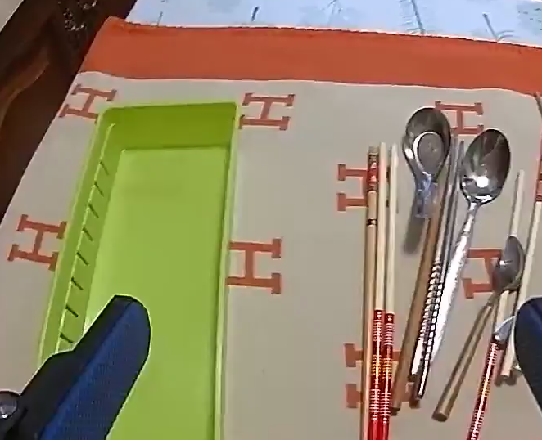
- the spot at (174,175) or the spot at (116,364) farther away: spot at (174,175)
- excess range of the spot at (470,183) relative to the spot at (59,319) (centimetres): 6.5
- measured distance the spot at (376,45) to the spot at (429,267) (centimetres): 25.3
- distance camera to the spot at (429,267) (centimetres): 34.8
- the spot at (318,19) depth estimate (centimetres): 52.5
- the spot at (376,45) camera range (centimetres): 48.4
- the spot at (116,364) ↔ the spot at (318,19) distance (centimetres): 49.7
